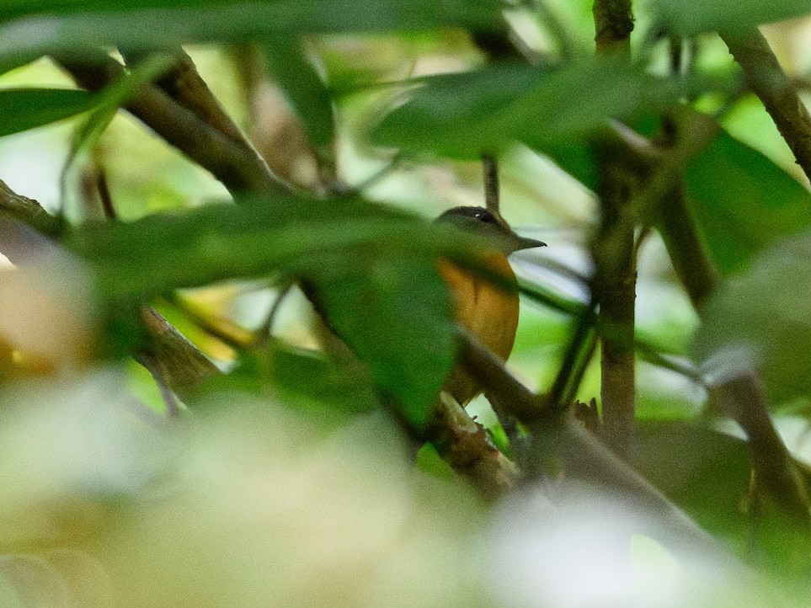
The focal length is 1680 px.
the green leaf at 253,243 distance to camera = 51.9cm
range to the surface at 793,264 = 60.4cm
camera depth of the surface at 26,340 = 53.2cm
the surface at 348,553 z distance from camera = 49.1cm
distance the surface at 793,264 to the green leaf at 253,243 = 20.0cm
